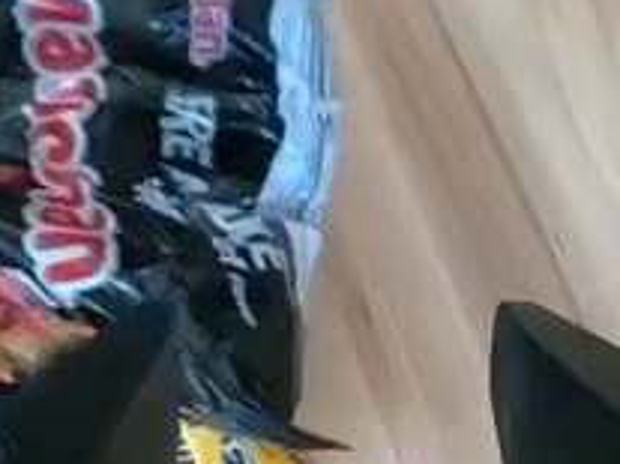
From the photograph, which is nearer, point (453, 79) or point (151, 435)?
point (151, 435)

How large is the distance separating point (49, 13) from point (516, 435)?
104 mm

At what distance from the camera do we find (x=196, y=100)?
0.16 meters

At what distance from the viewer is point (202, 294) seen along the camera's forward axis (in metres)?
0.15

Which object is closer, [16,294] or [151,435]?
[151,435]

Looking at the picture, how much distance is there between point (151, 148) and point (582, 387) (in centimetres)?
9.3

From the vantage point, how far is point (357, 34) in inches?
12.12

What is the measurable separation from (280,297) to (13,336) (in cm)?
4.9

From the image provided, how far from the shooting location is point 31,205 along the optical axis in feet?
0.51

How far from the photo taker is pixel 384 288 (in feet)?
1.00

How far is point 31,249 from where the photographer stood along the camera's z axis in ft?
0.50

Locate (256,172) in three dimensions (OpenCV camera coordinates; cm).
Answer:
(-0.9, -1.0, 16.3)

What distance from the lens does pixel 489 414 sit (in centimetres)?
27.8

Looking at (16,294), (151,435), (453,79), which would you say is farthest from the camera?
(453,79)

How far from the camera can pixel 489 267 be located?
277mm

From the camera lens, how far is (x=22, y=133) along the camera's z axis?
0.16m

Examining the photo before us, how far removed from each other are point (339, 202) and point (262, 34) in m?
0.16

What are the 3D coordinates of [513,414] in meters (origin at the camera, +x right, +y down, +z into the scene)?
(0.020, 0.018, 0.101)

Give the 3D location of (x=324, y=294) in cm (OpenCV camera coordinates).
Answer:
(0.4, 2.0, 32.1)

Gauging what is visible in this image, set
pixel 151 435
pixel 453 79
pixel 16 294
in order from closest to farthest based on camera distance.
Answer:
1. pixel 151 435
2. pixel 16 294
3. pixel 453 79

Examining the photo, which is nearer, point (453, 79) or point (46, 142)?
point (46, 142)

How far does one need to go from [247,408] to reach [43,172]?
5.1cm

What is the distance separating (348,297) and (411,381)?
0.03 meters
